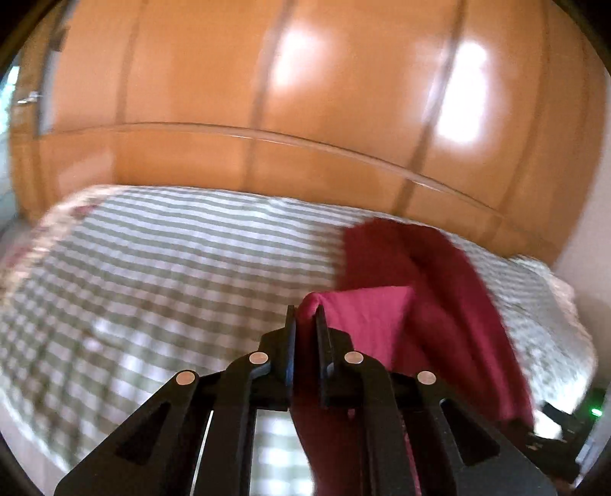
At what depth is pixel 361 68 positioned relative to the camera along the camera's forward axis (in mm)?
349

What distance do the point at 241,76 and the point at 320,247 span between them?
358mm

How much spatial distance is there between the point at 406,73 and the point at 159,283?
56.7cm

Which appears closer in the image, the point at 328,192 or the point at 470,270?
the point at 470,270

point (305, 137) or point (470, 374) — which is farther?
point (305, 137)

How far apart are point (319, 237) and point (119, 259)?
0.918ft

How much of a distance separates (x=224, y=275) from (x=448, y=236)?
53.9 cm

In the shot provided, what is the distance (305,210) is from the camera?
0.424m

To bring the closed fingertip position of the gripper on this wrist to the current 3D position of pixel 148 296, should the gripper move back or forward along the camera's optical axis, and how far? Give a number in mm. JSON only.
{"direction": "forward", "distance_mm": 60}

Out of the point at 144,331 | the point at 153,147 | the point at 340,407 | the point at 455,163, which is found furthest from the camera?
the point at 455,163

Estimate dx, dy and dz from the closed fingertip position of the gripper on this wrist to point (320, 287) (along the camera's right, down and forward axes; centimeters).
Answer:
(1.6, -0.1, 14.1)

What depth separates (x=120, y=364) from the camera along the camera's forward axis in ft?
0.424

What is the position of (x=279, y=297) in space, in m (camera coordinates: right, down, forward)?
(-0.029, 0.041, 0.243)

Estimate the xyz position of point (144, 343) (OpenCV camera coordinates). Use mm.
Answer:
(-134, 71, 152)

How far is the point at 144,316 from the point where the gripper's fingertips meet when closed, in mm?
152

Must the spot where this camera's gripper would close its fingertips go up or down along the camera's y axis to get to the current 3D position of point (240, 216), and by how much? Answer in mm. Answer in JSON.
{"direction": "up", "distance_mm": 97}

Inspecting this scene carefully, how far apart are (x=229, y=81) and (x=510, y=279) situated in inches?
32.68

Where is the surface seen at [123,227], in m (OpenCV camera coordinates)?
(-0.255, -0.042, 0.257)

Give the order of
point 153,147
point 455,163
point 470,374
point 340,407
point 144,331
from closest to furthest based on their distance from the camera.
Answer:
point 340,407 → point 144,331 → point 470,374 → point 153,147 → point 455,163

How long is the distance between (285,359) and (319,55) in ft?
1.609

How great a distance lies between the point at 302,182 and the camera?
49.1cm

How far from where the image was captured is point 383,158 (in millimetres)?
473

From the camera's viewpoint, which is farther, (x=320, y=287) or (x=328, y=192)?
(x=328, y=192)

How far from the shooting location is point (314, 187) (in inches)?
19.74

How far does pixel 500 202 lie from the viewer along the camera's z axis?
1.812 feet

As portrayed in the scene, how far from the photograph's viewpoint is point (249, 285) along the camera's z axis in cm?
24.6

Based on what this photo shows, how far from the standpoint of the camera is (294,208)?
1.374ft
